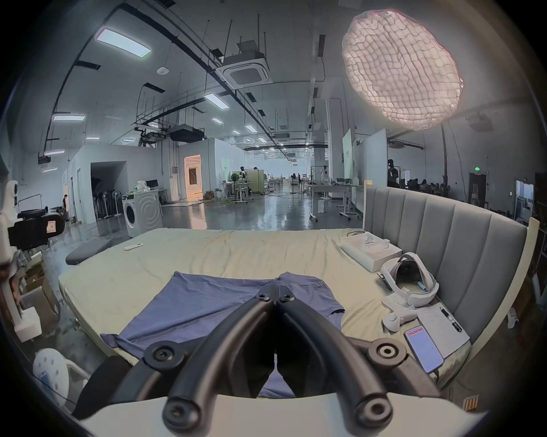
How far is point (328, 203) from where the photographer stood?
5192 mm

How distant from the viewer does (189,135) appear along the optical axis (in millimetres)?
6116

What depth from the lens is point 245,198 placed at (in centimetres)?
655.6

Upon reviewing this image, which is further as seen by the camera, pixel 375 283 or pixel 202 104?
pixel 202 104

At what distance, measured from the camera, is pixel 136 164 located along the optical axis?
16.631 feet

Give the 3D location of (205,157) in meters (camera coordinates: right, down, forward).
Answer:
(-3.196, -2.872, 6.865)

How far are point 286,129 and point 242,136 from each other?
7.191 ft

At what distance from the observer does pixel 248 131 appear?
7.10 metres

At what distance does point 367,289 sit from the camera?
51.1 centimetres

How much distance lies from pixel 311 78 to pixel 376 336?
642.4 centimetres

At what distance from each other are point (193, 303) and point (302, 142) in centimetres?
791.2

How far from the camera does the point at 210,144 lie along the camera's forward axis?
6716mm

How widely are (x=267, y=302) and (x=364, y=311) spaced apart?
50.0 cm

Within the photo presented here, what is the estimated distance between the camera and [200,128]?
21.840ft

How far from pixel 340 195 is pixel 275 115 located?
4.99m

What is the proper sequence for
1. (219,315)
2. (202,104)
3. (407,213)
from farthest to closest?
(202,104) > (407,213) > (219,315)

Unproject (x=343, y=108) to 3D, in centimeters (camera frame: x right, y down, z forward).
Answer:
(272.6, -431.2, 502.9)

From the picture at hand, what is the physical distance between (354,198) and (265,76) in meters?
3.99

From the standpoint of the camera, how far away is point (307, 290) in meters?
0.53

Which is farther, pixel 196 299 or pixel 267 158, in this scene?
pixel 267 158

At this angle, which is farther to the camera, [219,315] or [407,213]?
[407,213]

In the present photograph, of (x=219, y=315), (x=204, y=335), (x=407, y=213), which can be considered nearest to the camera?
(x=204, y=335)

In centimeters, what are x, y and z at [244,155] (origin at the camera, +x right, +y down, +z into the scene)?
(-136.6, -297.5, 721.3)
